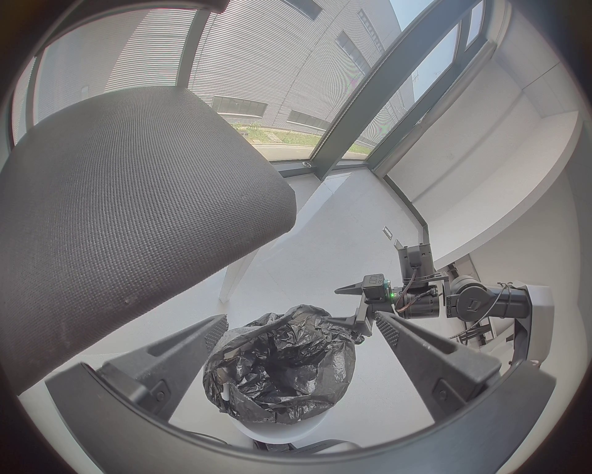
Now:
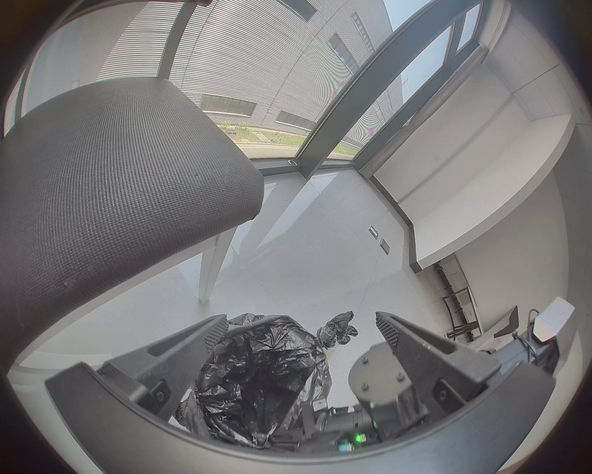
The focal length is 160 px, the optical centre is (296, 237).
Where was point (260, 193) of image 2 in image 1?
[294, 208]
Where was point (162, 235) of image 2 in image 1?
[219, 252]
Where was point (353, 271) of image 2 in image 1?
[367, 272]
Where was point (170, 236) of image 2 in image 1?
[226, 252]
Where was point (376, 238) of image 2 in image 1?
[390, 239]
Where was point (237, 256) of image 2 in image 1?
[256, 257]
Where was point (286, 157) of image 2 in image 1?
[300, 158]
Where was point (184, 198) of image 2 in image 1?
[235, 218]
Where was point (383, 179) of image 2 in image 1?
[397, 178]
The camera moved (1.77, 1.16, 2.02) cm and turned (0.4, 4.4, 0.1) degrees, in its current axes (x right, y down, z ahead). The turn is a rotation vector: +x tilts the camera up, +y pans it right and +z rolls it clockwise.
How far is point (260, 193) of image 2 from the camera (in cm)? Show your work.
In image 1: (294, 208)
Lens distortion: small
With the camera's turn undone = (294, 208) rotated by (-0.4, -4.4, -0.1) degrees = (282, 209)
Disparity in x = 282 - 260 = 22 px
Pixels from centre = 282 - 296 = -14 px
Depth = (focal length · move right - pixels from centre · move ahead) / disparity = (160 · 1.77 - (-14) · 2.02) / 22 = (283.2 - (-28.28)) / 22 = 311.48 / 22 = 14.2 cm
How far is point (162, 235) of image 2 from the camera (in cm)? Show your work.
In image 1: (219, 252)
Lens distortion: too large to triangulate
Depth ≈ 7.3 cm
